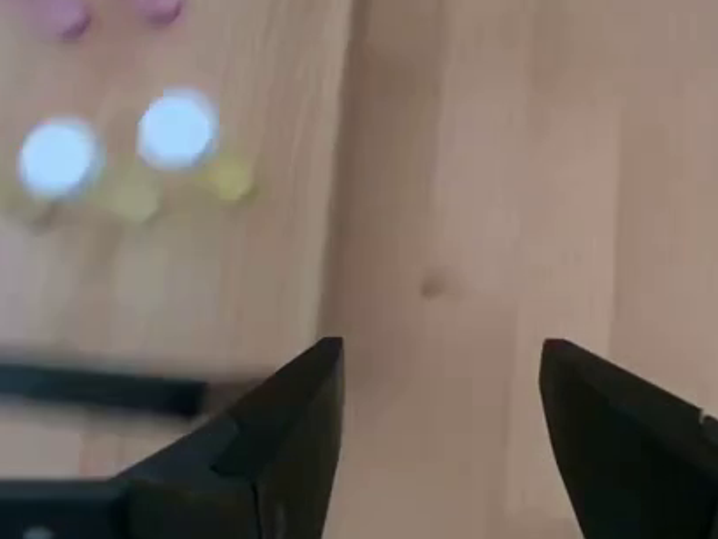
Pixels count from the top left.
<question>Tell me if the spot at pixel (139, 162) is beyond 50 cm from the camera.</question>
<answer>no</answer>
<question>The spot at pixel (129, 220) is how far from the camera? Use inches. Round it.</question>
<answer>About 10 in from the camera.</answer>
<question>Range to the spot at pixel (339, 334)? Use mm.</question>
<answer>Approximately 290 mm.</answer>
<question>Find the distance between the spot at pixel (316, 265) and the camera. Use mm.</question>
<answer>249 mm or so.</answer>
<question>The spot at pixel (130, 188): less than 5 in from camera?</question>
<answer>no</answer>
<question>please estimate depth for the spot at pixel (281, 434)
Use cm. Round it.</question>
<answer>The camera is 7 cm from the spot at pixel (281, 434).</answer>
